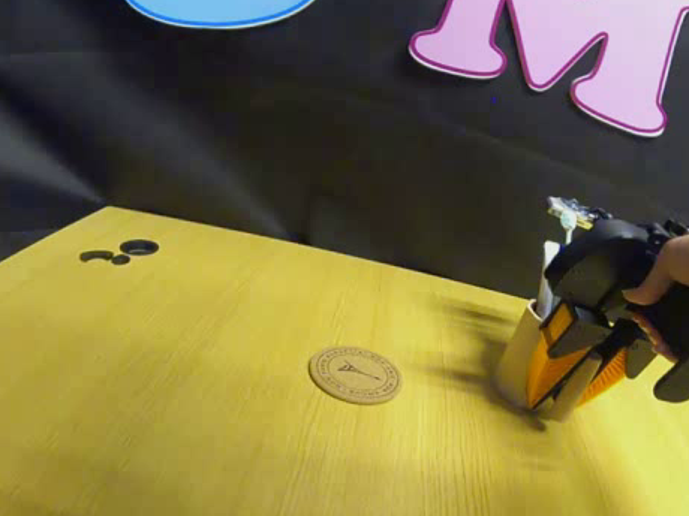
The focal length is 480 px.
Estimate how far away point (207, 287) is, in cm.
54.6
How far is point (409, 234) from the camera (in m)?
0.662
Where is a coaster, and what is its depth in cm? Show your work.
Location: (358, 377)
Endpoints: (312, 375), (399, 375)
Apparent size = 399 - 312 = 87 px
Real size ≈ 8.6 cm
Depth = focal length * real size / apparent size = 480 * 8.6 / 87 = 47.4 cm
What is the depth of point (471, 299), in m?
0.662
